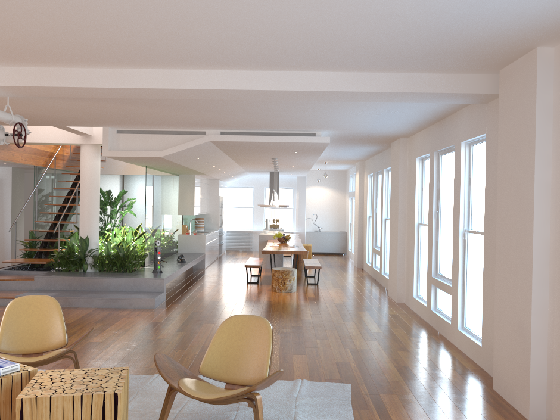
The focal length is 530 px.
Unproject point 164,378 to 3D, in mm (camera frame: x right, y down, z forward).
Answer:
(-766, 1110, 3495)

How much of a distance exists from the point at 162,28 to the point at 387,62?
1.88 m

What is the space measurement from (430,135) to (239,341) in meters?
4.53

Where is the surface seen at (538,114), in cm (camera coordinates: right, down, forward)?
(193, -71, 393)

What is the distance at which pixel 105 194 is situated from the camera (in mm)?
12231

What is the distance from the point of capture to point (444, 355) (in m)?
5.67

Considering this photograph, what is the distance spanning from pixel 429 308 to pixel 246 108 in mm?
3648

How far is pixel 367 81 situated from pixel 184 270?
6425mm

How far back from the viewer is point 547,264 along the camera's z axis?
3943mm

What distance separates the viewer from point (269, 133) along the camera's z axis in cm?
809

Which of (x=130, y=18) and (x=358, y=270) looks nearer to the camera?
(x=130, y=18)

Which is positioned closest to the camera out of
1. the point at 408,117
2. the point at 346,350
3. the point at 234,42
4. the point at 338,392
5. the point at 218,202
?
the point at 234,42

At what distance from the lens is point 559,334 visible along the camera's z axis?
3789mm

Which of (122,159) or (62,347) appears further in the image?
(122,159)

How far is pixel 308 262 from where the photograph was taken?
11.0 metres

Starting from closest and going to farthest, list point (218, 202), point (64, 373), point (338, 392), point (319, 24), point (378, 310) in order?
point (64, 373)
point (319, 24)
point (338, 392)
point (378, 310)
point (218, 202)

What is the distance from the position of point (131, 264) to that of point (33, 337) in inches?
176

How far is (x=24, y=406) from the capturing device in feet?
9.43

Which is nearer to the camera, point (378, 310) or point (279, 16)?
point (279, 16)

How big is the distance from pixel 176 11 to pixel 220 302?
19.2 ft

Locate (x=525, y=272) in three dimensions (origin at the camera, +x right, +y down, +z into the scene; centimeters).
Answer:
(189, 48, 406)

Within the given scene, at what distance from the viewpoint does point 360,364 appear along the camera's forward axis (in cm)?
531

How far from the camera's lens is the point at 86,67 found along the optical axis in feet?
15.7
